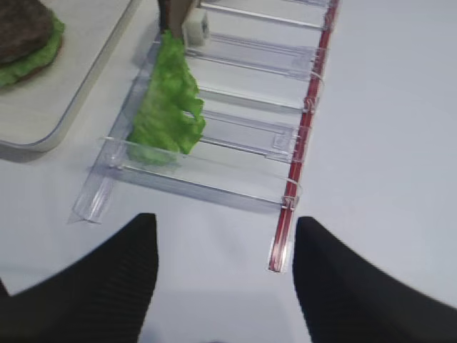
I'd like the distance from the camera to the red strip at (300, 144).
=> 13.3 inches.
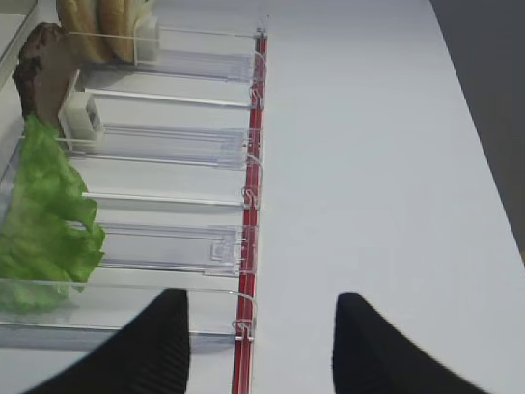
I'd like the distance from the camera to the dark grainy patty at (39, 72).
=> 12.2 inches.
